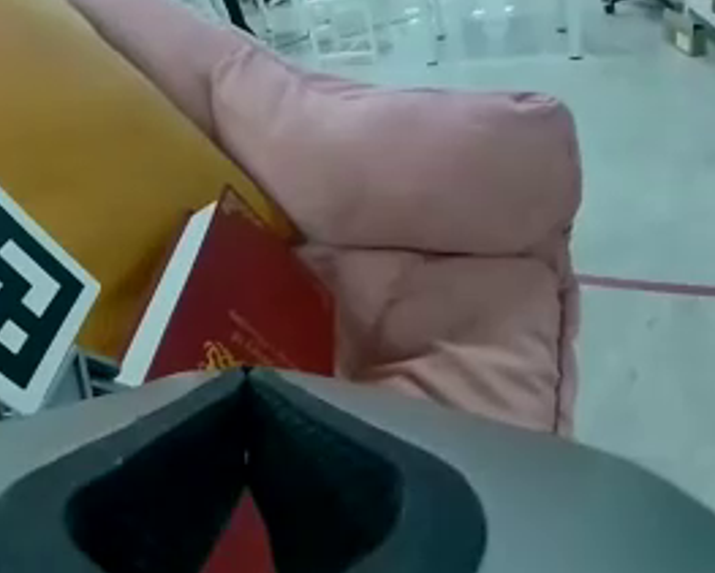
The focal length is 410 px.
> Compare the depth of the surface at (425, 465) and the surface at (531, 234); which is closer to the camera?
The surface at (425, 465)
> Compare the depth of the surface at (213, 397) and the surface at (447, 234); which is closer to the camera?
The surface at (213, 397)
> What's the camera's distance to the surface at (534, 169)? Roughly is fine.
Roughly 14in
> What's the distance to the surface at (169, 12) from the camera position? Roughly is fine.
Roughly 16in
